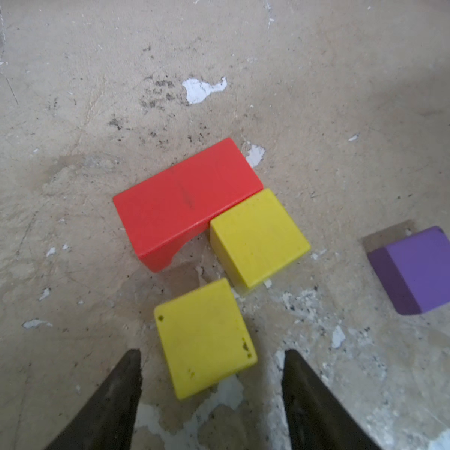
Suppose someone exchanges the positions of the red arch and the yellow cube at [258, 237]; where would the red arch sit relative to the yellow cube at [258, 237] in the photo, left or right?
right
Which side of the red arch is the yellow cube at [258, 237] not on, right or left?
left
